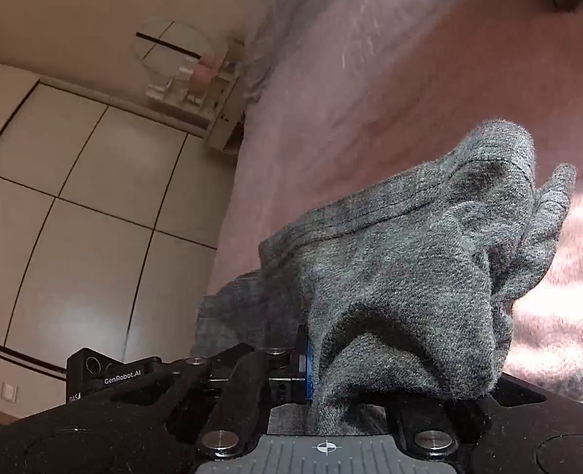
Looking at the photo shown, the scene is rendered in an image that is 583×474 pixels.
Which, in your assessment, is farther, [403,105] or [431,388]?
[403,105]

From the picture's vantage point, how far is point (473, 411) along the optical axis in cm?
6.0

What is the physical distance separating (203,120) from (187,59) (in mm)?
464

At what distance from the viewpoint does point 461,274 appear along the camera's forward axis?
68 mm

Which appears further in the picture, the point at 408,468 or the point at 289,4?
the point at 289,4

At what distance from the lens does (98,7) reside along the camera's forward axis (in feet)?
5.20

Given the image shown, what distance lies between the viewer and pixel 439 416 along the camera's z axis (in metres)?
0.06

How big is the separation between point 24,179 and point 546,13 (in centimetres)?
225.5

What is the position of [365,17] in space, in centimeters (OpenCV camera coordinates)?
(13.5, -43.3, 60.5)

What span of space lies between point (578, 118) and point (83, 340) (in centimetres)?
189.8

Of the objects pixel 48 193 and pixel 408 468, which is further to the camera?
pixel 48 193

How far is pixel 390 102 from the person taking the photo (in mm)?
430

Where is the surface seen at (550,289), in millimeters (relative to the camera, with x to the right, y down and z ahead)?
(153, 31, 172)

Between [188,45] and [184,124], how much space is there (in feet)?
2.02

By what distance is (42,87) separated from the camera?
1.91 metres

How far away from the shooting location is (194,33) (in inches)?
70.22

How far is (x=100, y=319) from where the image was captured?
1596 millimetres
